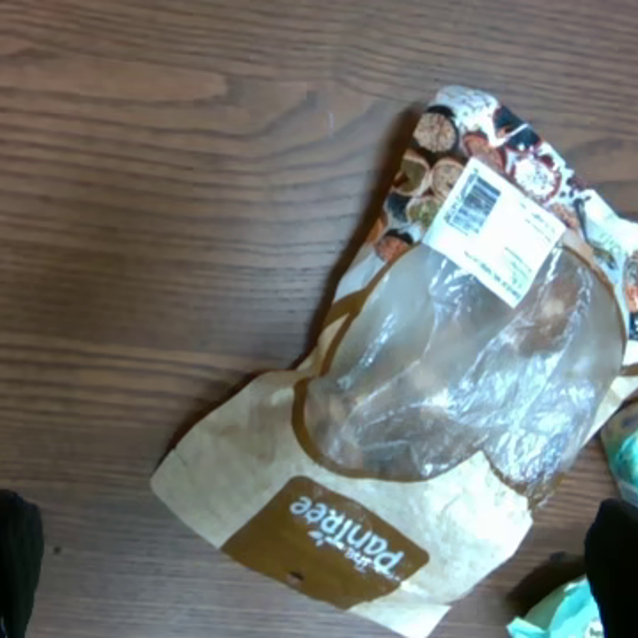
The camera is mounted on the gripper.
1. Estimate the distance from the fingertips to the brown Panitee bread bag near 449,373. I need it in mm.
138
